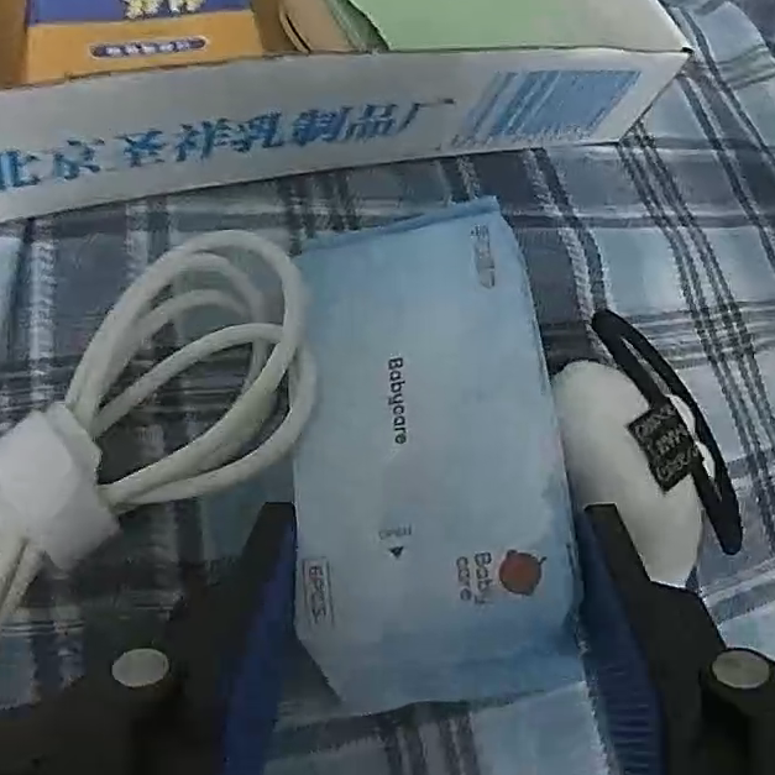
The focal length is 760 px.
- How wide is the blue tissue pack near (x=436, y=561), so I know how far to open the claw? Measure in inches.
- 1.7 inches.
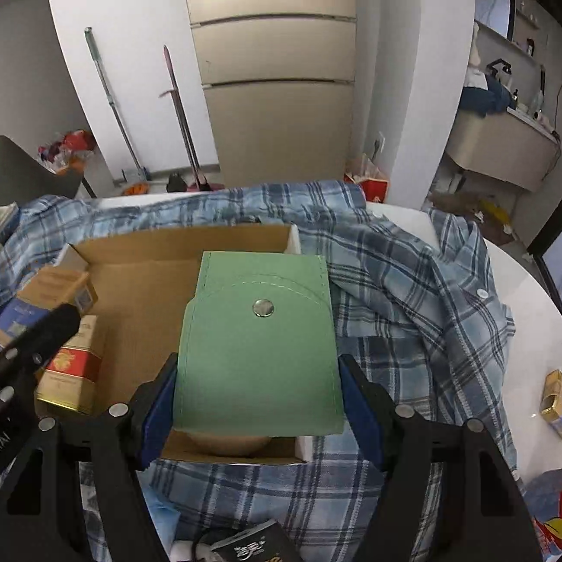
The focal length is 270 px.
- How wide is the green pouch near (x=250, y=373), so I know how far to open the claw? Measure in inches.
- 2.7 inches.
